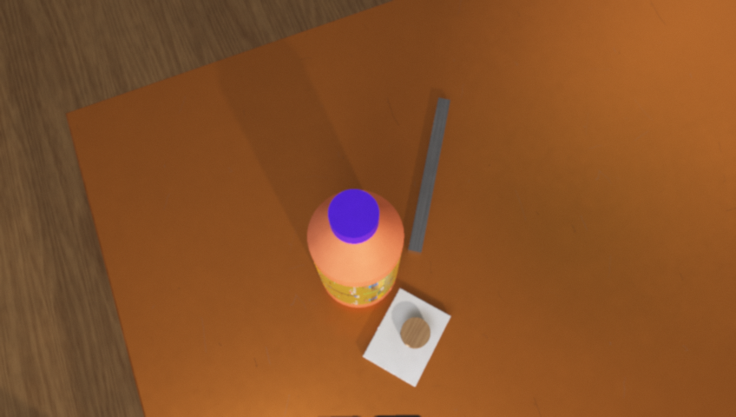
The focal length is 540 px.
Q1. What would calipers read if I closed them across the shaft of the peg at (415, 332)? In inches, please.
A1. 0.9

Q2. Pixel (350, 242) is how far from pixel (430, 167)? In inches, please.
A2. 6.9

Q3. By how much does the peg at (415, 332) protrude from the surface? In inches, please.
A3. 0.4

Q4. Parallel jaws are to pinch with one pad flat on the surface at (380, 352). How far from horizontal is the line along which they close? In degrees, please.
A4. 90

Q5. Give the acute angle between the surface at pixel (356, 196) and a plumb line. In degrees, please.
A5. 90

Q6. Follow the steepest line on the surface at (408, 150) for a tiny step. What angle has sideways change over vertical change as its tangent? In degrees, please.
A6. 90

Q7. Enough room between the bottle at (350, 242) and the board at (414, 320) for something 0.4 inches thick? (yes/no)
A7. No.

